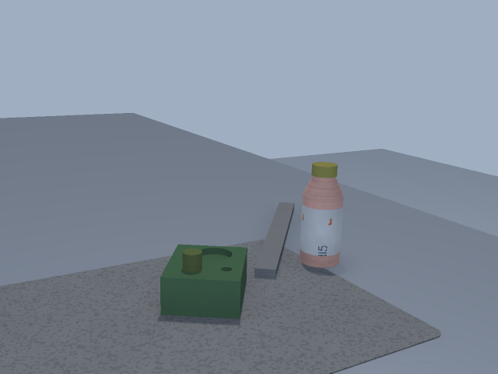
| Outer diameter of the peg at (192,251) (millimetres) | 19 millimeters |
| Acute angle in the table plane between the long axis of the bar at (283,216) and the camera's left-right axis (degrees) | 82° |
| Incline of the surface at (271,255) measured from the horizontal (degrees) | 0° |
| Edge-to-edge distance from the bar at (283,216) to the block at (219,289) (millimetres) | 15 millimeters |
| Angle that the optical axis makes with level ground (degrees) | 14° |
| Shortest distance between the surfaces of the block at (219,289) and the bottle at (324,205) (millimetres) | 88 millimeters |
